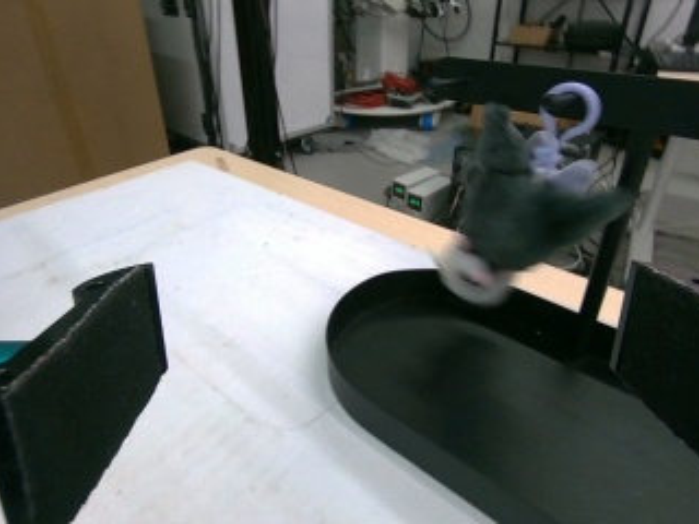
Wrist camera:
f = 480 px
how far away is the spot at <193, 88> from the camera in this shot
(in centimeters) 218 cm
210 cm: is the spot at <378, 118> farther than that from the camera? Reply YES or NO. YES
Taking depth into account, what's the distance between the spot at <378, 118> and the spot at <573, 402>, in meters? 2.79 m
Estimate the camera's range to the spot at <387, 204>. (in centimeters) 195 cm
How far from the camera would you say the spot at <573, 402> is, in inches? 12 in
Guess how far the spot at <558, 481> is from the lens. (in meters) 0.26 m
